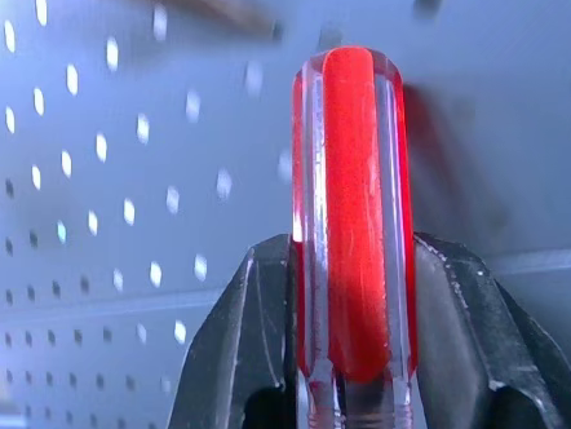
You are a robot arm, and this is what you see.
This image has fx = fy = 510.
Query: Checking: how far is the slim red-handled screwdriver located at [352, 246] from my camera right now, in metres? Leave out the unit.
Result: 0.090
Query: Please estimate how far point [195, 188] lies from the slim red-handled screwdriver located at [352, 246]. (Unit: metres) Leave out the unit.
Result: 0.080
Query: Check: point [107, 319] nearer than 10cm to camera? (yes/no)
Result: No.
